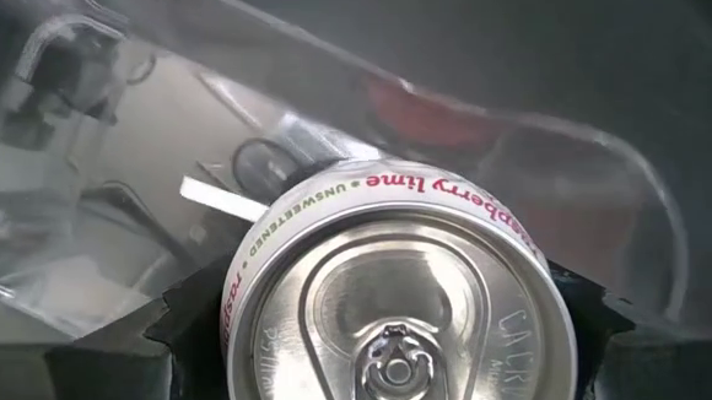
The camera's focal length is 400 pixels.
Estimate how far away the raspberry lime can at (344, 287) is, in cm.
6.7
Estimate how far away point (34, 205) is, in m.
0.186
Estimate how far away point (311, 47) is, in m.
0.186
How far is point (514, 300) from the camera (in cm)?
6.5
